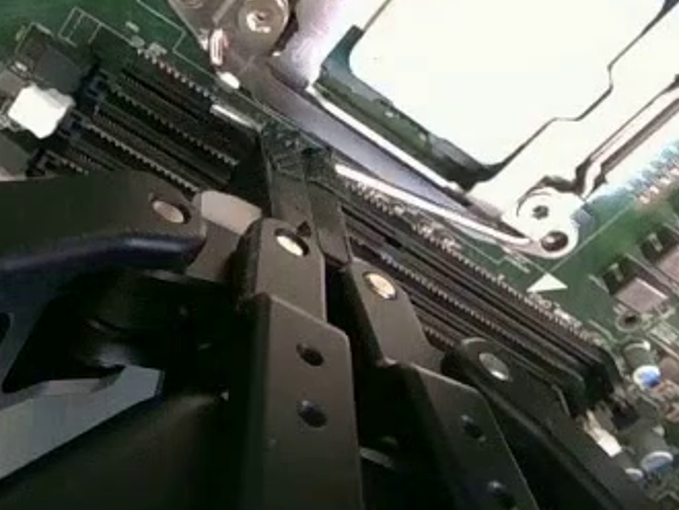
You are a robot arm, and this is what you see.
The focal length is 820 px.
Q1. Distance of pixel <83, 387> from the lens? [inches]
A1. 4in, roughly.

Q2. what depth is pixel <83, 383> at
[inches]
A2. Its depth is about 4in.

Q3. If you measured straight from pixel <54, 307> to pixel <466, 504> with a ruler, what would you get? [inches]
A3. I get 2in.

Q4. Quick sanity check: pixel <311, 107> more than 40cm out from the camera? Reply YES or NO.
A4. NO

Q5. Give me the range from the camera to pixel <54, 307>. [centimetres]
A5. Maybe 10cm.

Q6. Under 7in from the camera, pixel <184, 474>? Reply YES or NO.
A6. YES

